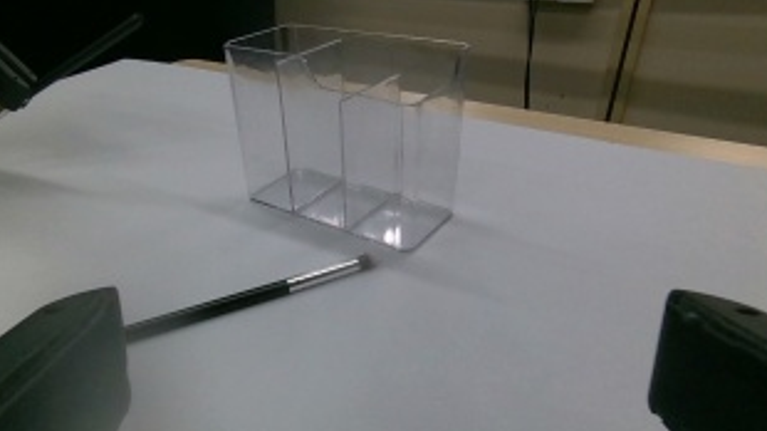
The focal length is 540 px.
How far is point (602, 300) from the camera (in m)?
0.26
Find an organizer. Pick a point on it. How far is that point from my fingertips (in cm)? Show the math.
Where the fingertips would meet: pixel (380, 299), depth ≈ 11.2 cm
Organizer: pixel (347, 95), depth ≈ 26.9 cm
Forward = object depth - fingertip depth = 26.9 - 11.2 = 15.7 cm
Right of the fingertips ≈ -0.4 cm
Down from the fingertips ≈ -9.3 cm
Total distance = √(forward² + right² + down²) = √(15.7² + (-0.4)² + (-9.3)²) = 18.3 cm
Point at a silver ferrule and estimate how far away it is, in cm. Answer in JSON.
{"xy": [317, 276], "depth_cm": 28.1}
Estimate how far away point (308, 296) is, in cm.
27.5
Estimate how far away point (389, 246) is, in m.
0.30
